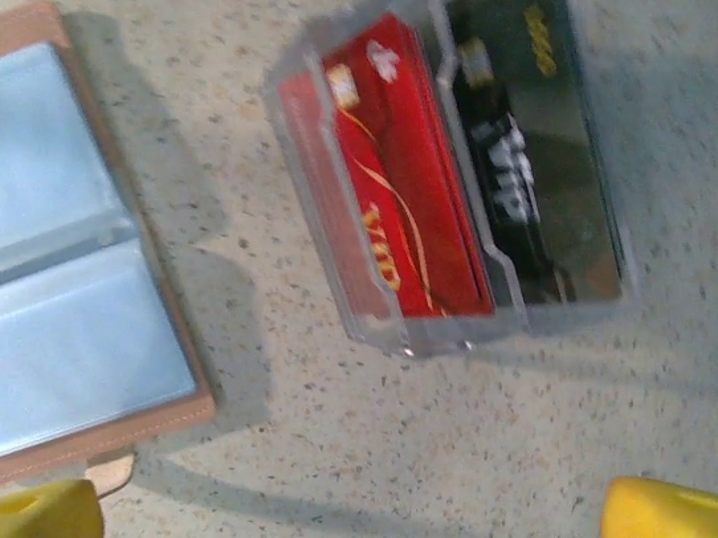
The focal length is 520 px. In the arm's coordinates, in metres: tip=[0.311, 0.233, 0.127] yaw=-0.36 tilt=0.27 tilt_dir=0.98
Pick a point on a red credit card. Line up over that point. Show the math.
Red credit card: pixel (391, 134)
Going straight down, the gripper lands at: (329, 342)
Offset right in the image ≈ 0.018 m
Offset up in the image ≈ 0.074 m
Image right, in the arm's axes = (cos(yaw), sin(yaw)) = (cos(-0.36), sin(-0.36)) = (0.936, -0.352)
Image up, in the arm's axes = (-sin(yaw), cos(yaw)) = (0.352, 0.936)
Move = offset right × image right + offset up × image up = 0.018 × (0.936, -0.352) + 0.074 × (0.352, 0.936) = (0.043, 0.063) m
Target = tip + move = (0.311, 0.233) + (0.043, 0.063) = (0.354, 0.296) m
Length of the move = √(0.043² + 0.063²) = 0.076 m
Lined up before moving (within 0.02 m)? 0.076 ≥ 0.02, so no
